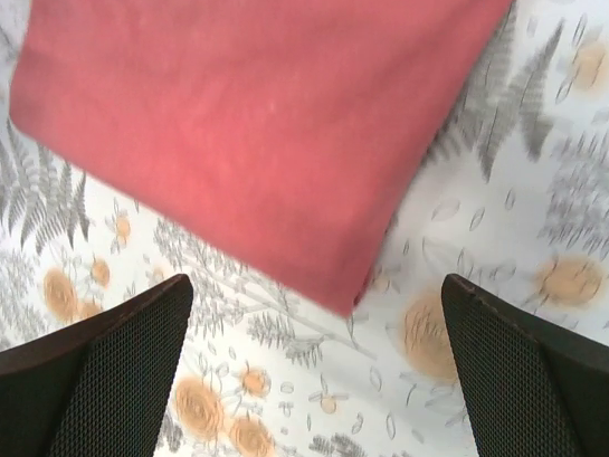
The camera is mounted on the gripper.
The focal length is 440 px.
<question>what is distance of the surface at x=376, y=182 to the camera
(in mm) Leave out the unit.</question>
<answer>198</answer>
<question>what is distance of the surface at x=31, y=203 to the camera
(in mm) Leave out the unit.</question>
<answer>340</answer>
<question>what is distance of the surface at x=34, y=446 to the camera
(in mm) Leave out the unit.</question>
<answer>70</answer>
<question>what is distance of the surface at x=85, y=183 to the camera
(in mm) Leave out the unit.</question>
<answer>304</answer>
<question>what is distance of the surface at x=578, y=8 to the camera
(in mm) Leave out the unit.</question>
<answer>153</answer>
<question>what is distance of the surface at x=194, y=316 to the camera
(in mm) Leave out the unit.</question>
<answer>271</answer>
